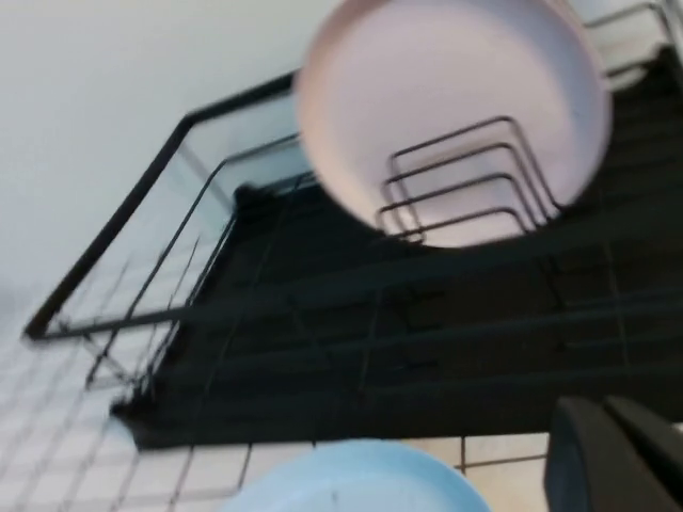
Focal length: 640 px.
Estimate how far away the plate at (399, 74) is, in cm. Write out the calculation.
Real size ~ 20.6 cm
Edges: (300, 123), (609, 123)
Apparent size = 609 - 300 = 309 px
Distance from the camera = focal length * real size / apparent size = 640 * 20.6 / 309 = 42.7 cm
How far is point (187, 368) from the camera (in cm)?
53.5
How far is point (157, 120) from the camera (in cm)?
64.5
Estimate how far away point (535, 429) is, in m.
0.366
